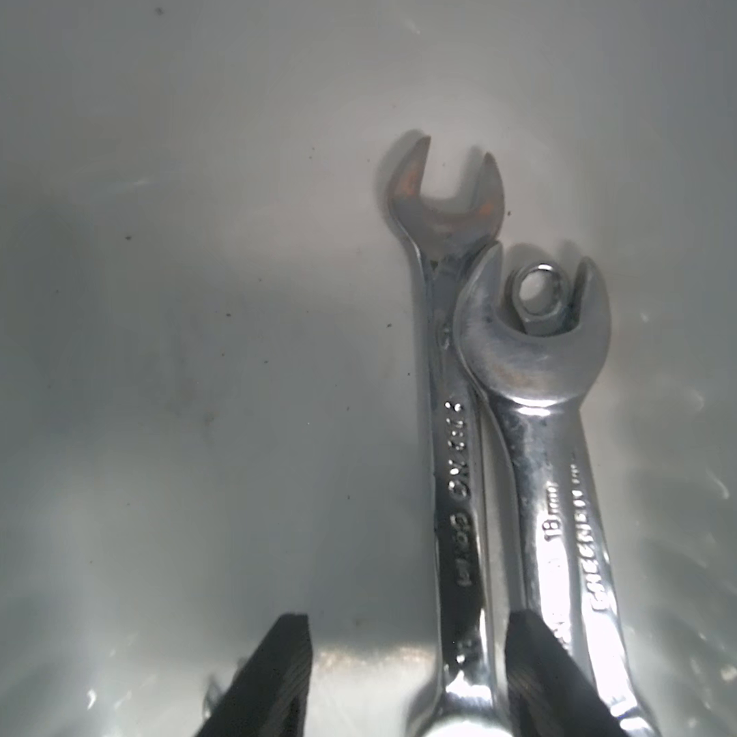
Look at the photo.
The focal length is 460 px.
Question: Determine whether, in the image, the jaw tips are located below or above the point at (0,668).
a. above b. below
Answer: a

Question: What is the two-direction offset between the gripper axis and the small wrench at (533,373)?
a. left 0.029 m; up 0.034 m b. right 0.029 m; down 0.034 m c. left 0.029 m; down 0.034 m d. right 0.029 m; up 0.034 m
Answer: d

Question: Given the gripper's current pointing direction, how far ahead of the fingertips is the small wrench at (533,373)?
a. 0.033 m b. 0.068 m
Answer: a

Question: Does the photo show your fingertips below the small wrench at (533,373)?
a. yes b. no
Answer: a

